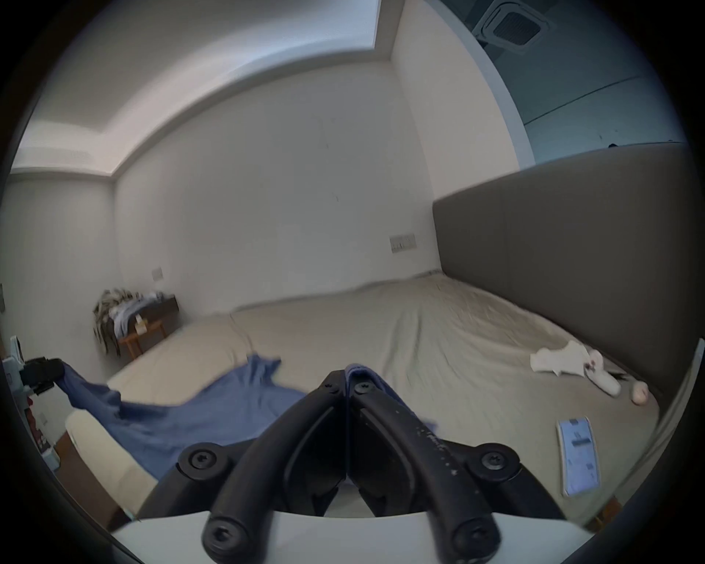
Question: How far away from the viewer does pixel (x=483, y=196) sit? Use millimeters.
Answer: 707

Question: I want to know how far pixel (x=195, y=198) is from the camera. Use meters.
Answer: 1.295

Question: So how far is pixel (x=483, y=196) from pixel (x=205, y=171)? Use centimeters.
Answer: 188.9

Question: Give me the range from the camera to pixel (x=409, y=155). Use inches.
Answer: 49.7

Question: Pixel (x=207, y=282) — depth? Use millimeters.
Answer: 1452

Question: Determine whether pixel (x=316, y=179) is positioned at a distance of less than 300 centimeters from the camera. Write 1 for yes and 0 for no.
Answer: 1

